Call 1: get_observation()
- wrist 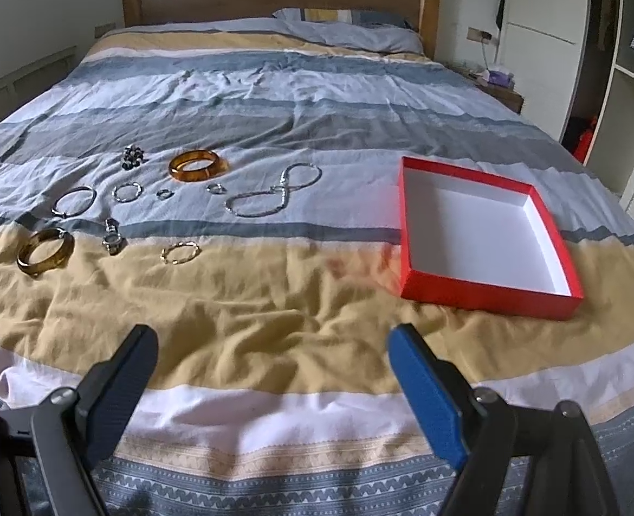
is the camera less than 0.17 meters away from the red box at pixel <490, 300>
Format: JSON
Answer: {"value": false}
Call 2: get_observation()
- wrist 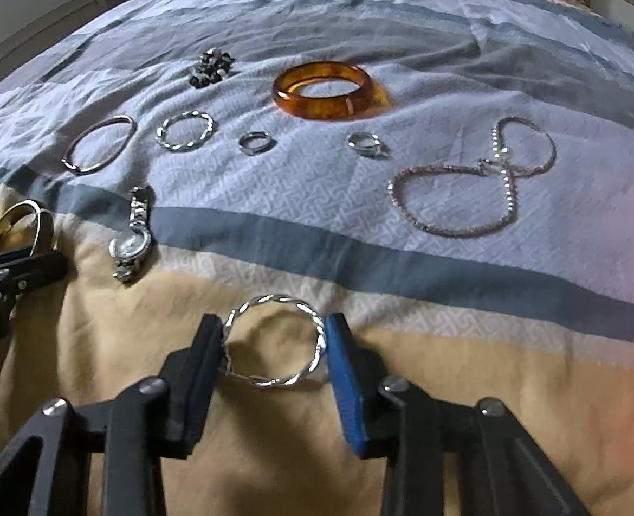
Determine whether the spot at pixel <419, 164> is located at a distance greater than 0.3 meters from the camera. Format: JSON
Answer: {"value": false}
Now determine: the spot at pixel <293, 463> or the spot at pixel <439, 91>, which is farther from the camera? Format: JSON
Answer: {"value": "spot at pixel <439, 91>"}
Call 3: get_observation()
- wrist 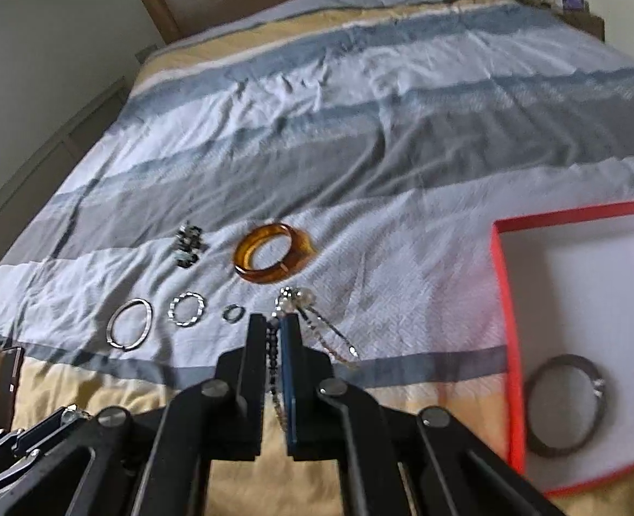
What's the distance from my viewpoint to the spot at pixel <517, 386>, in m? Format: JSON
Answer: {"value_m": 0.168}
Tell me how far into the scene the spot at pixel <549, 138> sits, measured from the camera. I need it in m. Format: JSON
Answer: {"value_m": 0.322}
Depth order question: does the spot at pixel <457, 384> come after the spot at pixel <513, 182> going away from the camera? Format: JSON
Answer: {"value": false}
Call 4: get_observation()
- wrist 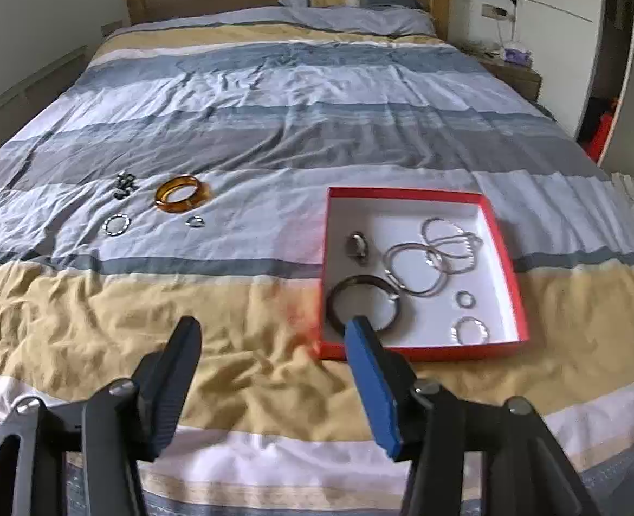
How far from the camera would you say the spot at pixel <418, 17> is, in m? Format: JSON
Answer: {"value_m": 1.234}
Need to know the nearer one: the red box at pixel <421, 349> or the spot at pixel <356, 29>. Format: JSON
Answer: {"value": "red box at pixel <421, 349>"}
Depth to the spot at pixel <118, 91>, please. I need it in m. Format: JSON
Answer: {"value_m": 0.828}
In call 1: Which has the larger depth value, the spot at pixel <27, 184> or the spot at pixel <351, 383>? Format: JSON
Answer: {"value": "spot at pixel <27, 184>"}
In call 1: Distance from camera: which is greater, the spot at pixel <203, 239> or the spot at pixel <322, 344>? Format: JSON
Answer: {"value": "spot at pixel <203, 239>"}
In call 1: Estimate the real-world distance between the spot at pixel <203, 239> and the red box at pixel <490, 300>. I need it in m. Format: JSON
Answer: {"value_m": 0.286}
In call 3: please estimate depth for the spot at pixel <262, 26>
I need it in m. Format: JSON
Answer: {"value_m": 1.105}
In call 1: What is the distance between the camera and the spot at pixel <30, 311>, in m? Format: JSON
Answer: {"value_m": 0.226}
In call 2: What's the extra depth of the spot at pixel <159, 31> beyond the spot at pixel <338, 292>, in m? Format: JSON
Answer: {"value_m": 0.233}
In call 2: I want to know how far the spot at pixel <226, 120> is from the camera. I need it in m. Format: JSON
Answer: {"value_m": 0.207}
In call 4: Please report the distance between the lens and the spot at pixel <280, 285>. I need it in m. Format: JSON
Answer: {"value_m": 0.348}
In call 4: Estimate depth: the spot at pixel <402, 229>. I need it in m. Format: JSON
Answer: {"value_m": 0.402}
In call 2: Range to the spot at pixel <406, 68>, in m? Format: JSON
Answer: {"value_m": 0.238}
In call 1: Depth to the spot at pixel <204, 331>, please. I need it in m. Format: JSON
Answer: {"value_m": 0.246}
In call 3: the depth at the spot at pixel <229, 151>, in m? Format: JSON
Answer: {"value_m": 0.528}
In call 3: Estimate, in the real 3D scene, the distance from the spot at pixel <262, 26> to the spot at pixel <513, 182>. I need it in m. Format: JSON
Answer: {"value_m": 1.250}
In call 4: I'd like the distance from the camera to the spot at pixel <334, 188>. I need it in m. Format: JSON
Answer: {"value_m": 0.400}
